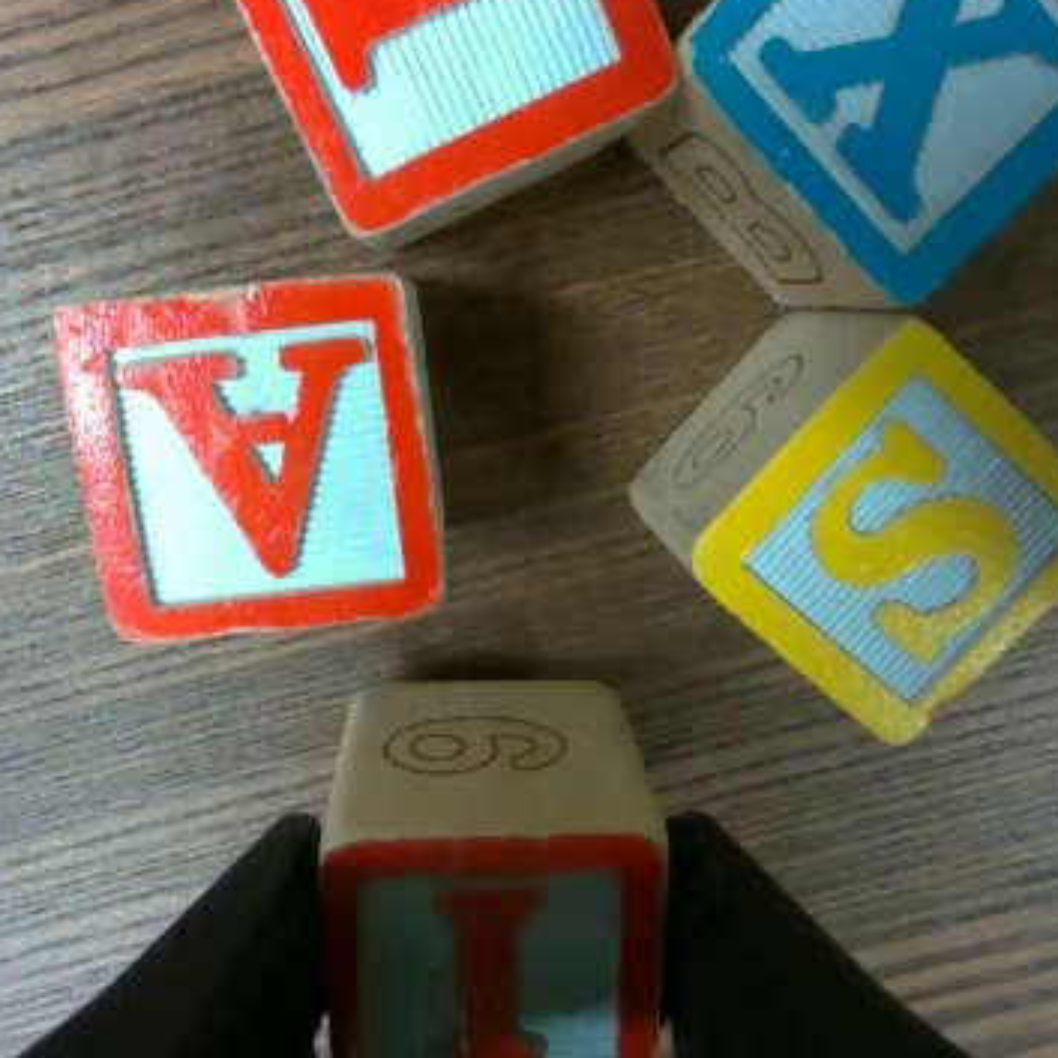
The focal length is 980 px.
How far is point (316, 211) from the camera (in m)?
0.107
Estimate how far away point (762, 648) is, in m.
0.122
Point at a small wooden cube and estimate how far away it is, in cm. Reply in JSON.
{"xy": [870, 508], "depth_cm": 8.7}
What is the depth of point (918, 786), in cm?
12.8
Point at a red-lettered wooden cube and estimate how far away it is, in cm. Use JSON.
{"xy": [457, 82], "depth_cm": 7.7}
